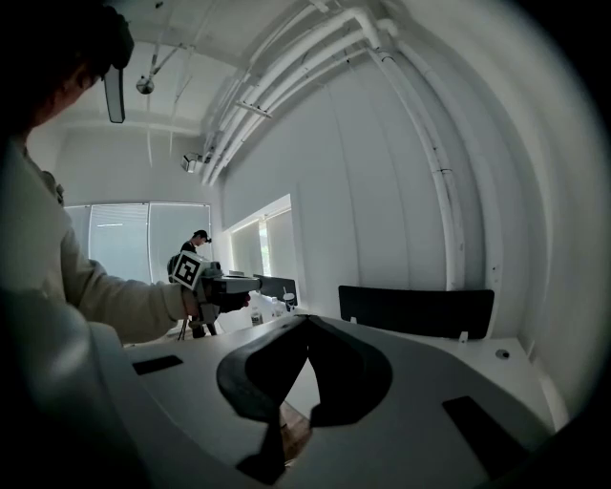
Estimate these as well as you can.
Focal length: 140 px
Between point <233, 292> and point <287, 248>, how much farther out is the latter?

123.7 cm

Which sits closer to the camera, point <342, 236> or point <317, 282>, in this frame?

point <342, 236>

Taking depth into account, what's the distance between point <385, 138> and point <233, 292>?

105.9 cm

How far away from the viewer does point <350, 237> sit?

89.4 cm

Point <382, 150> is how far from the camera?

71.6 cm

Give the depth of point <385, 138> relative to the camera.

69.2 cm

